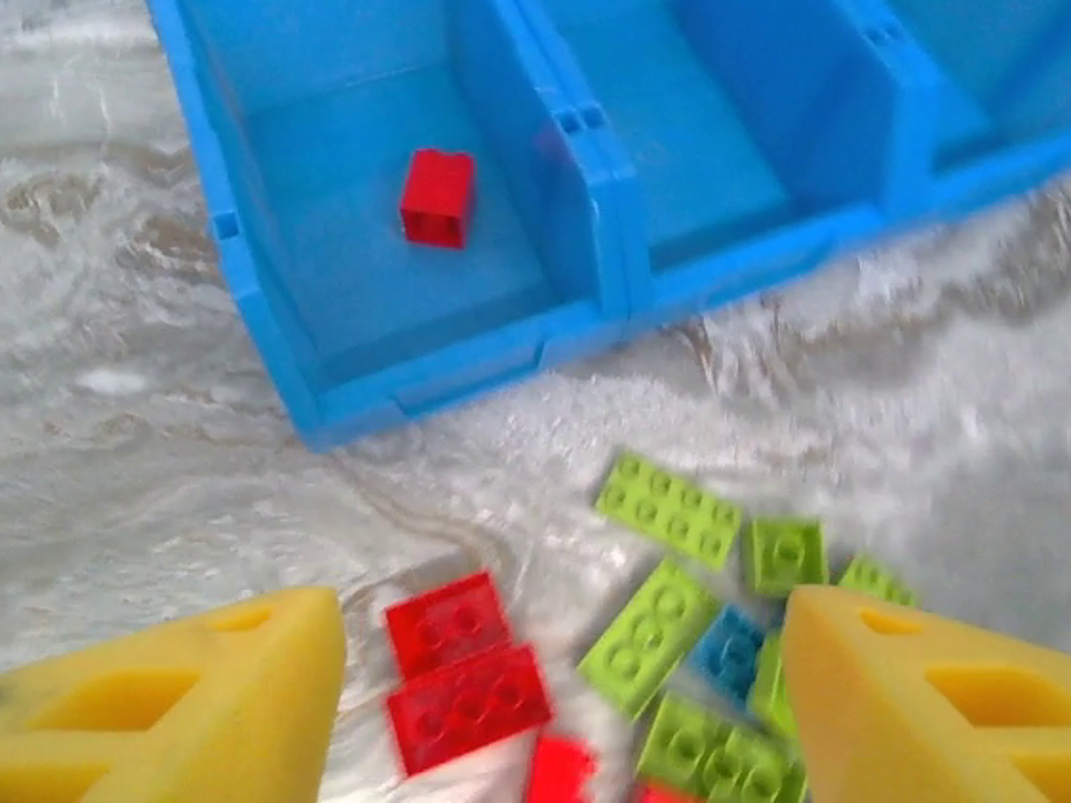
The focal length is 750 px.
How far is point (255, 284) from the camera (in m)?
0.27
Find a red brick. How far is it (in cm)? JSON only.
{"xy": [438, 193], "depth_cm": 38.3}
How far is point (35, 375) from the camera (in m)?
0.37
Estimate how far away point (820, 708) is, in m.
0.08
